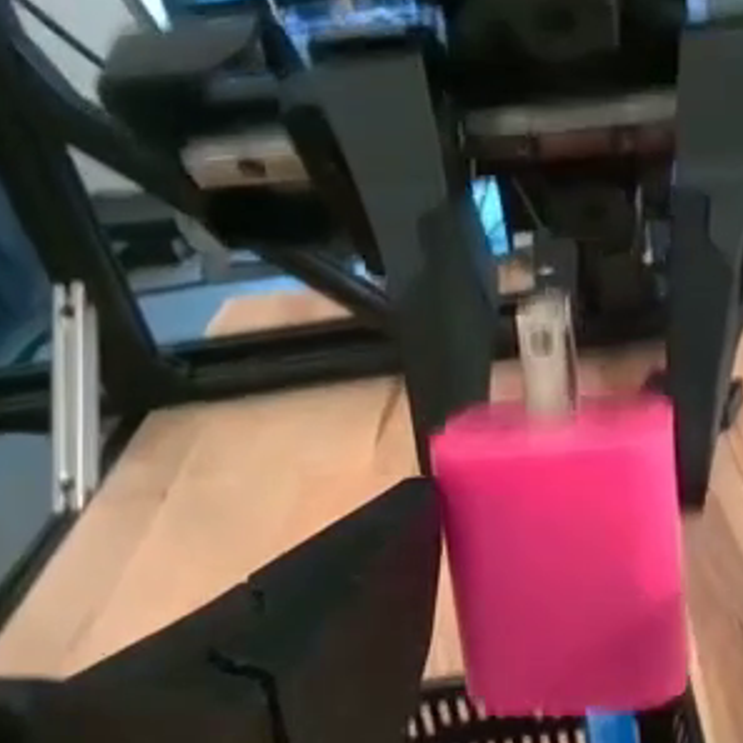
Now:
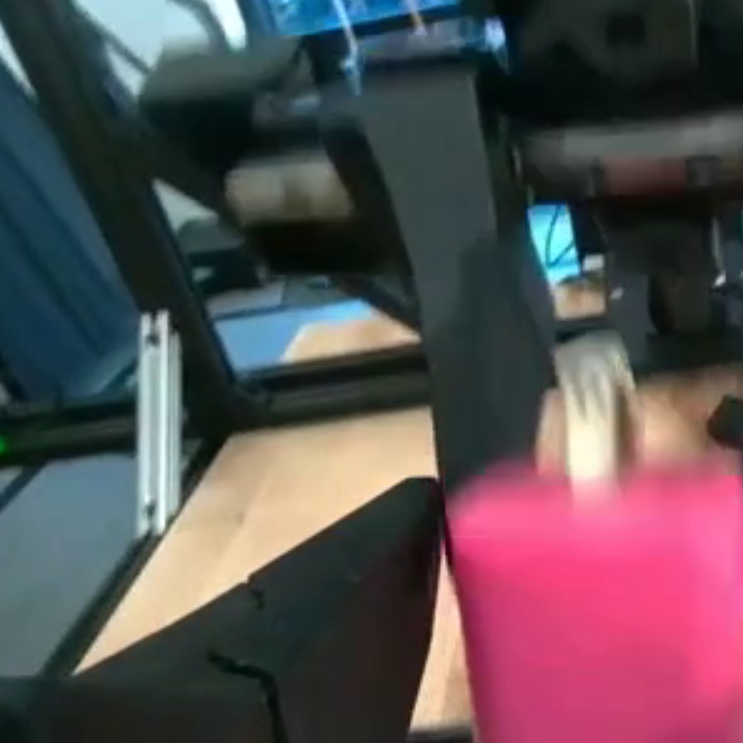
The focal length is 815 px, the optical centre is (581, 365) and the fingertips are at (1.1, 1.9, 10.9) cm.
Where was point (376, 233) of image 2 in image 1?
[329, 205]
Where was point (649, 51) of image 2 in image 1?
[577, 36]
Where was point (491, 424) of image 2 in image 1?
[453, 377]
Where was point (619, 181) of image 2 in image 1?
[552, 150]
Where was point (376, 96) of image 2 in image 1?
[331, 75]
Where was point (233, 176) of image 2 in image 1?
[190, 152]
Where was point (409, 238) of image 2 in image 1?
[369, 206]
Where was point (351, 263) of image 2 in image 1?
[301, 234]
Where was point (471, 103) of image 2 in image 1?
[422, 83]
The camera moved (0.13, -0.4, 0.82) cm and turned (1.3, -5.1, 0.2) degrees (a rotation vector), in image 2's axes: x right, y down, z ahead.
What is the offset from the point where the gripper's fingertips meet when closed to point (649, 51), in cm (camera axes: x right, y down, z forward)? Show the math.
Same point in image 1: (577, 36)
Lens distortion: small
Without the rotation = (577, 36) rotated by (-1.3, 5.1, -0.2) degrees = (648, 56)
Disparity in y = 56 - 51 = 5 px, too small to triangulate
Depth ~ 13.9 cm
Right of the camera = (x - centre x) * depth / focal length = (649 - 581) * 13.9 / 815 = 1.2 cm
Down from the camera = (y - centre y) * depth / focal length = (51 - 365) * 13.9 / 815 = -5.4 cm
Offset = (right, down, depth) - fingertips = (1.2, -5.4, 13.9) - (1.1, 1.9, 10.9) = (0.1, -7.3, 3.0) cm
Would closing now pinch that exact spot? no
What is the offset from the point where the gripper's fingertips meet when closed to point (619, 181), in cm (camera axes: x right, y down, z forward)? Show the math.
Same point in image 1: (552, 150)
Lens distortion: small, but the point shifts too little to triangulate reliably
Depth ~ 15.5 cm
Right of the camera = (x - centre x) * depth / focal length = (619 - 581) * 15.5 / 815 = 0.7 cm
Down from the camera = (y - centre y) * depth / focal length = (181 - 365) * 15.5 / 815 = -3.5 cm
Offset = (right, down, depth) - fingertips = (0.7, -3.5, 15.5) - (1.1, 1.9, 10.9) = (-0.4, -5.4, 4.6) cm
Would closing now pinch that exact spot? no
